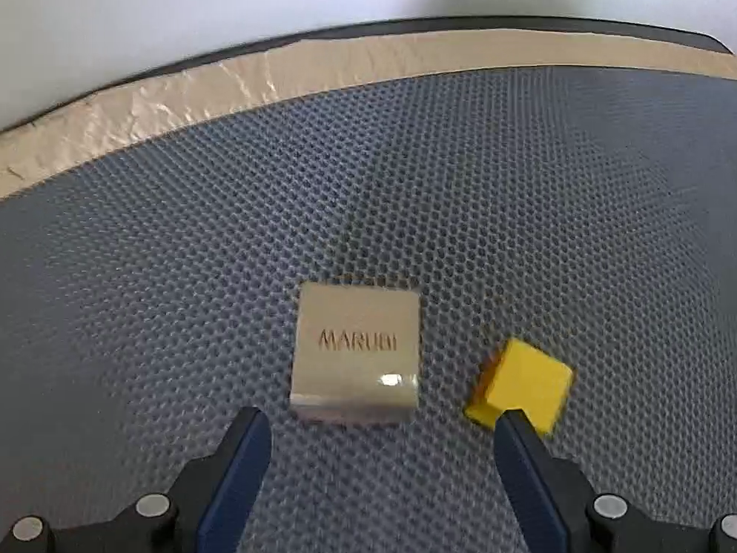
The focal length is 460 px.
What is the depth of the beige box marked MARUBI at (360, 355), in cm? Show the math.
True size: about 4.3 cm
Edge pixels: (293, 350), (420, 360)
Size in the image = sqrt((420 - 293)^2 + (360 - 350)^2) = 127 px
Distance = focal length * true size / size in the image = 460 * 4.3 / 127 = 15.6 cm
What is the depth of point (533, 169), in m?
0.248
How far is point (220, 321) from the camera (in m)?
0.198
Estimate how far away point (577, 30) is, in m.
0.326
